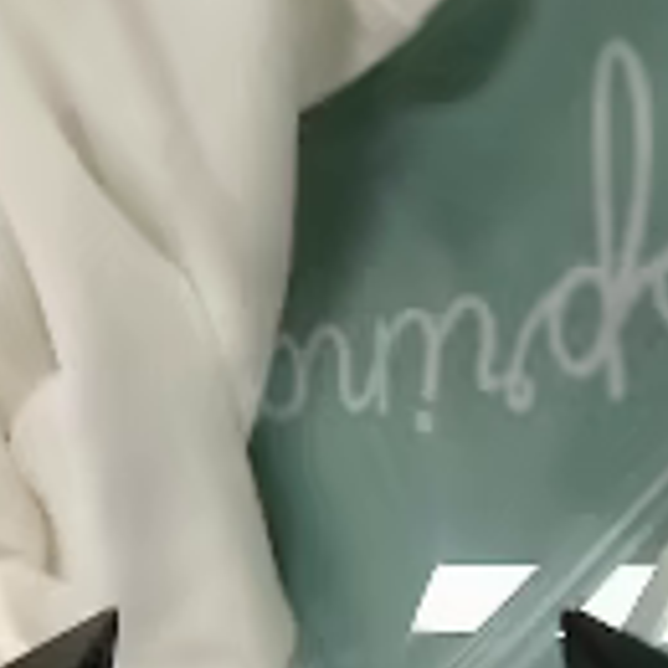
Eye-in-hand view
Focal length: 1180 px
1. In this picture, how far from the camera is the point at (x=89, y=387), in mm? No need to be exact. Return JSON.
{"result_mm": 202}
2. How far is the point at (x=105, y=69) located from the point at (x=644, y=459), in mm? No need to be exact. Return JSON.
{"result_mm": 103}
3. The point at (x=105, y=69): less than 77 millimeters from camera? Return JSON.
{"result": false}
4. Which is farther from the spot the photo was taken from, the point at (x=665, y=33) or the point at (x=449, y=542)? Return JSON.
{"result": "point at (x=449, y=542)"}
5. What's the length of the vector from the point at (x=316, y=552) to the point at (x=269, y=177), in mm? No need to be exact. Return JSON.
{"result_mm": 76}
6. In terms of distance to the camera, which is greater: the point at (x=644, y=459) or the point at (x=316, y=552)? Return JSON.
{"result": "point at (x=316, y=552)"}
